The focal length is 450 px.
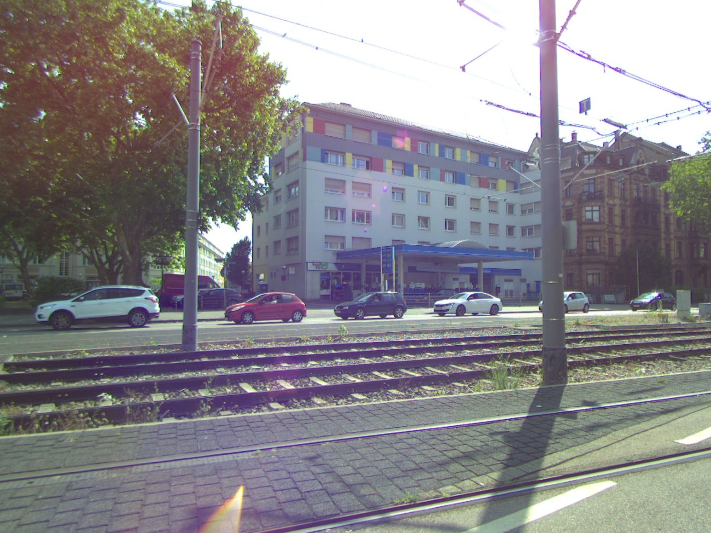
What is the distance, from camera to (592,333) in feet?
49.8

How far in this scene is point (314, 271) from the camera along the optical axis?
149 feet

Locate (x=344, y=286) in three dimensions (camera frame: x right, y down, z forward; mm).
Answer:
(-1148, 2015, 46091)

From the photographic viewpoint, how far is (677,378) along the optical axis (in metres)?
7.23

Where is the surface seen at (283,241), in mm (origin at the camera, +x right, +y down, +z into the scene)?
(-7732, -2572, 48673)

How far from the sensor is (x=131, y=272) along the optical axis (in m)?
29.3

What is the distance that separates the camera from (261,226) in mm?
58033

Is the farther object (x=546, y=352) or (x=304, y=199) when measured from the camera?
(x=304, y=199)

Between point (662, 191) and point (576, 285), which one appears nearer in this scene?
point (576, 285)

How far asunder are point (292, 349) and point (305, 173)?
3554 cm

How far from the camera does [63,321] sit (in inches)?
670

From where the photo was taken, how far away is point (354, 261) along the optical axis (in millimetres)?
47491

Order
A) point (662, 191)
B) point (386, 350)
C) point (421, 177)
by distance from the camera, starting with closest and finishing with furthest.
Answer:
point (386, 350) < point (421, 177) < point (662, 191)

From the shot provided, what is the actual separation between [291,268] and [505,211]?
31.0m

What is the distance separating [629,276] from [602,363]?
151ft

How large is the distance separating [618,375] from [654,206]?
216 feet

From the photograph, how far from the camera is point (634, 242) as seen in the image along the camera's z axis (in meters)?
50.3

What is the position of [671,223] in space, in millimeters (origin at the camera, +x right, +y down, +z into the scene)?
(43827, -5730, 64329)

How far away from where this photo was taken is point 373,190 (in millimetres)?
49034

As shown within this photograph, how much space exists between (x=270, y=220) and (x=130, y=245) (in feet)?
78.6

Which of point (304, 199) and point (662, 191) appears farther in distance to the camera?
point (662, 191)

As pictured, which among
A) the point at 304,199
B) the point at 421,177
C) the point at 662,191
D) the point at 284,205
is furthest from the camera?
the point at 662,191

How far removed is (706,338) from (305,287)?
33811mm
